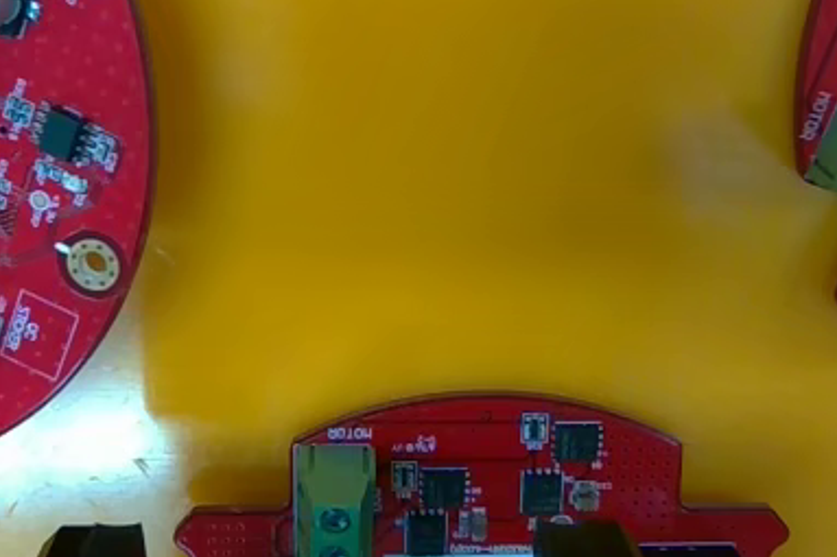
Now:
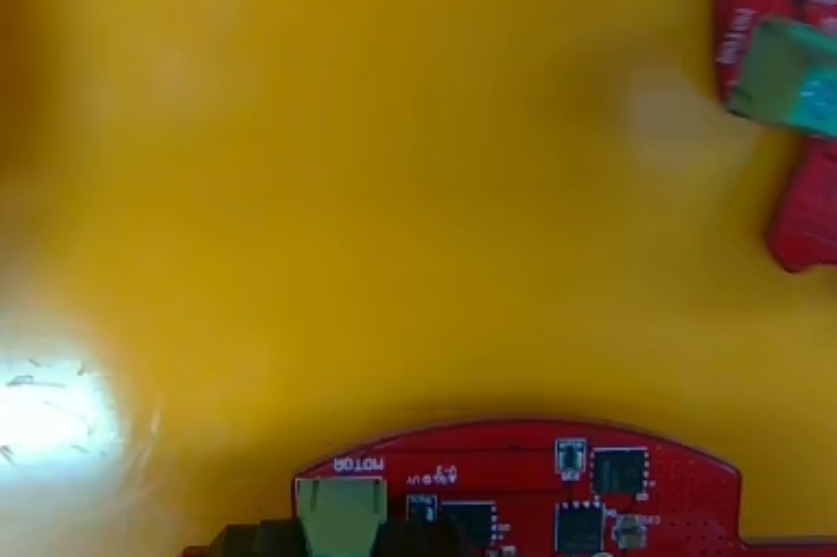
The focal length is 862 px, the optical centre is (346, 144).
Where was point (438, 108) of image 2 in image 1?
[546, 171]
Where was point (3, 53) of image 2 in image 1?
[171, 115]
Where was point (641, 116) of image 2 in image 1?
[728, 183]
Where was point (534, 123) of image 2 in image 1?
[631, 187]
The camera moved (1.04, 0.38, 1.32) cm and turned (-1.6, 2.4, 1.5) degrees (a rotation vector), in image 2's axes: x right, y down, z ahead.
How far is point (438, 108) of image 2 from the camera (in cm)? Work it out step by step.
In image 1: (546, 171)
Lens distortion: small
With the camera's turn undone = (546, 171) rotated by (1.6, -2.4, -1.5) degrees = (509, 142)
Parallax in x = 509 − 438 = 71 px
Pixels from centre = 509 − 346 = 163 px
Depth = (focal length × move right − pixels from centre × move ahead) ÷ parallax = (862 × 1.04 − 163 × 1.32) ÷ 71 = (896.48 − 215.16) ÷ 71 = 681.32 ÷ 71 = 9.6 cm
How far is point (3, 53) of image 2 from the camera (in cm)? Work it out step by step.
In image 1: (171, 115)
Lens distortion: small
With the camera's turn undone = (171, 115) rotated by (1.6, -2.4, -1.5) degrees = (132, 96)
Parallax in x = 132 − 3 = 129 px
Pixels from centre = 132 − 346 = -214 px
Depth = (focal length × move right − pixels from centre × move ahead) ÷ parallax = (862 × 1.04 − (-214) × 1.32) ÷ 129 = (896.48 − (-282.48)) ÷ 129 = 1178.96 ÷ 129 = 9.1 cm
